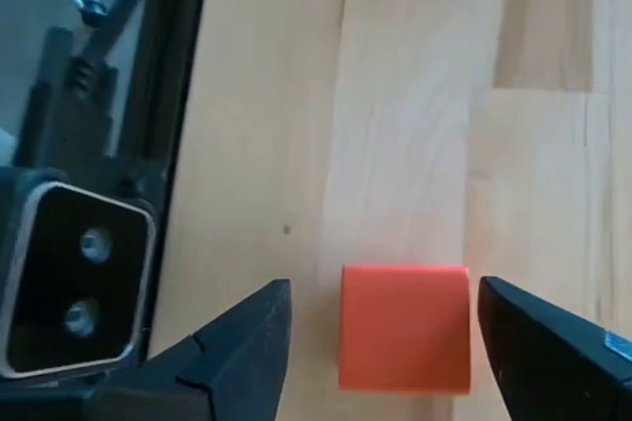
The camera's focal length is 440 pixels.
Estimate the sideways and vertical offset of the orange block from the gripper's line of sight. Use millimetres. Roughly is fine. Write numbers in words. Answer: Right: three millimetres; down: three millimetres
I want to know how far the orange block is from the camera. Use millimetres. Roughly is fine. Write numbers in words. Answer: One hundred three millimetres
